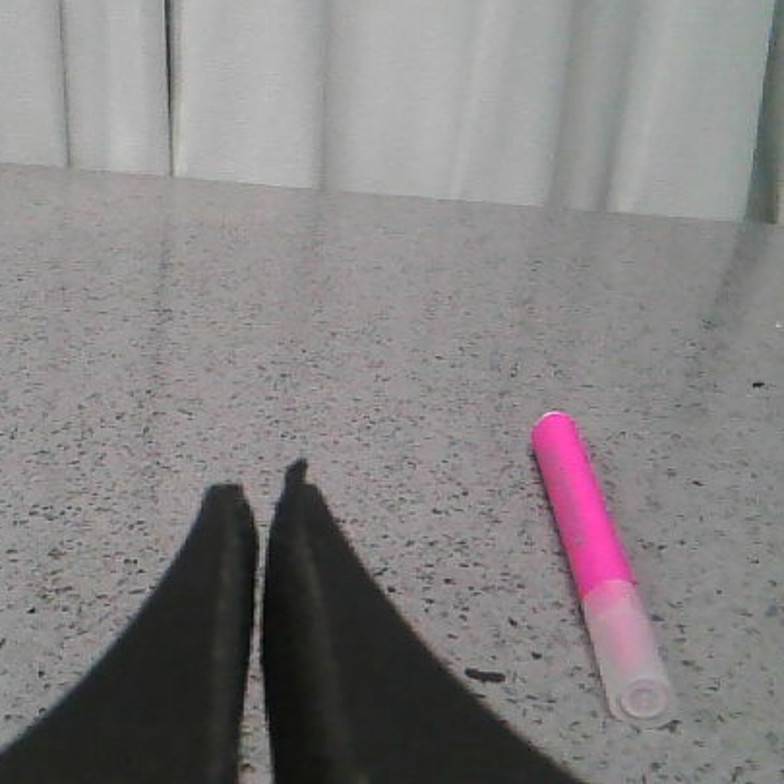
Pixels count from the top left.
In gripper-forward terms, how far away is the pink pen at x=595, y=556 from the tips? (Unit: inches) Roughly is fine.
5
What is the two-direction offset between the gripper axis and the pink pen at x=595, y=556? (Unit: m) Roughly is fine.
0.09 right, 0.09 down
